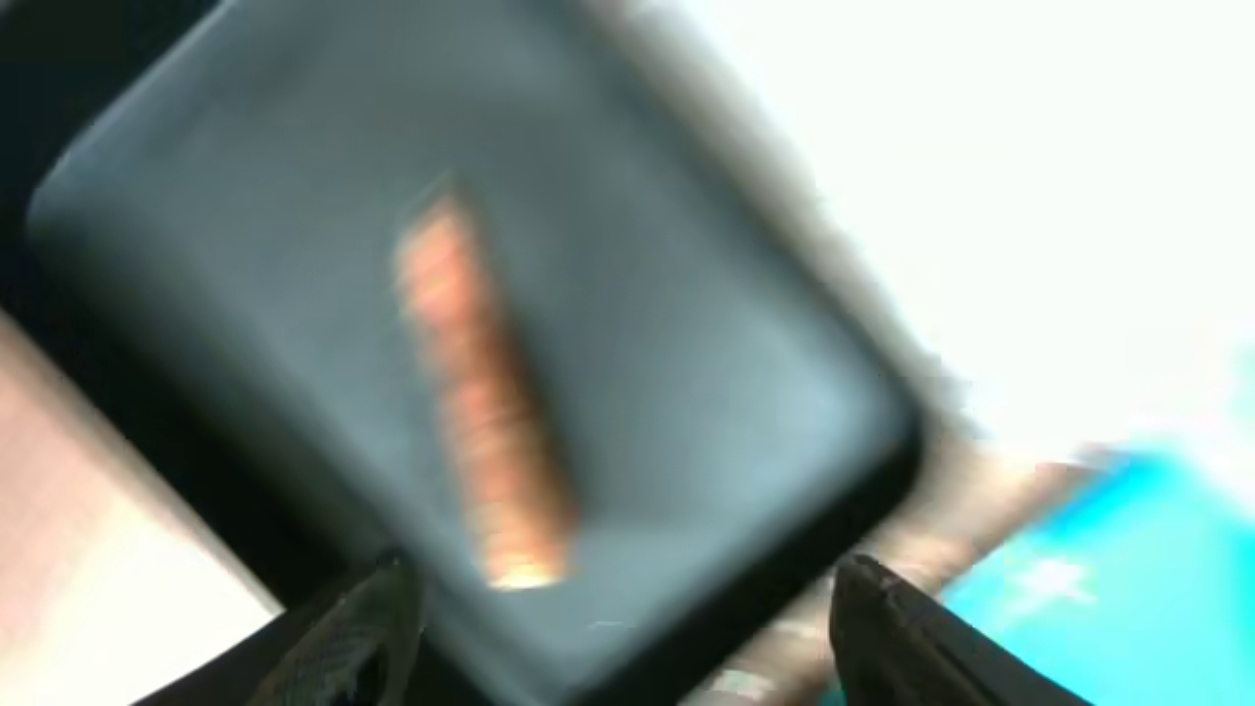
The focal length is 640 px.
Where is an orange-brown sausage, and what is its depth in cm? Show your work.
Pixel: (481, 395)
Endpoints: (425, 210), (544, 586)
Apparent size = √((544 − 425)² + (586 − 210)²) = 394 px
Actual size ≈ 12.9 cm
Depth = focal length × actual size ÷ apparent size = 640 × 12.9 ÷ 394 = 21.0 cm
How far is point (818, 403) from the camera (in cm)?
21.9
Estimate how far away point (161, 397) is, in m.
0.22
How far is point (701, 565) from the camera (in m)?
0.22
